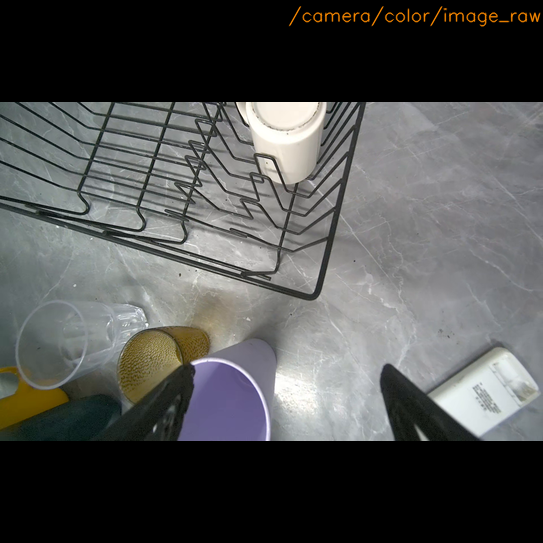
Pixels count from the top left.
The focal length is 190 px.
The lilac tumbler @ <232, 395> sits 16.6 cm from the gripper's fingertips.
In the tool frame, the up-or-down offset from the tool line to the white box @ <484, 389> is 13.1 cm down.
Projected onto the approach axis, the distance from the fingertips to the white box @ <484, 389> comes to 7.1 cm.
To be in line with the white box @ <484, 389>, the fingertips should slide 23.2 cm right.
